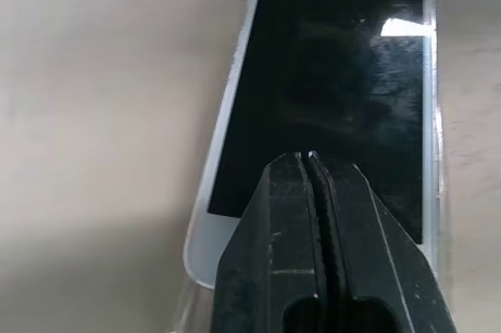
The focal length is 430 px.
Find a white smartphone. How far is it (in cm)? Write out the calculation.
Position in the image: (332, 74)
Opposite edges: (220, 107), (434, 113)
Span in pixels = sqrt((434 - 220)^2 + (113 - 107)^2) = 214 px
Real span ≈ 5.5 cm
Depth = focal length * real span / span in pixels = 430 * 5.5 / 214 = 11.1 cm
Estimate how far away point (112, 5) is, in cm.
15.3
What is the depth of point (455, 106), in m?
0.12
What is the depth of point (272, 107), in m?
0.11
